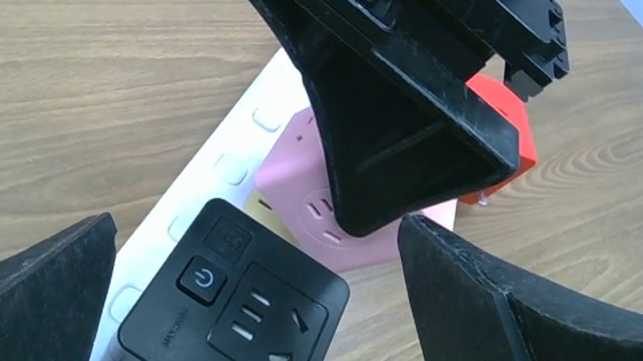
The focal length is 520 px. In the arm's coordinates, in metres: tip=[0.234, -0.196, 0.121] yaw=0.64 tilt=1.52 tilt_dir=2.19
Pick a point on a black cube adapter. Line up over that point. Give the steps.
Black cube adapter: pixel (235, 322)
Spot straight below the gripper: (229, 261)
Error right in the picture ~ 0.004 m
Error up in the picture ~ -0.020 m
Picture right, in the arm's axes = (cos(yaw), sin(yaw)) = (cos(0.64), sin(0.64)) = (0.802, 0.597)
Picture up, in the arm's axes = (-sin(yaw), cos(yaw)) = (-0.597, 0.802)
Move = error right * picture right + error up * picture up = 0.004 * (0.802, 0.597) + (-0.020) * (-0.597, 0.802) = (0.015, -0.014) m
New position = tip + move = (0.234, -0.196) + (0.015, -0.014) = (0.249, -0.210) m
Length of the move = sqrt(0.015**2 + (-0.014)**2) = 0.021 m
Lined up before moving (within 0.02 m)? 0.021 >= 0.02, so no
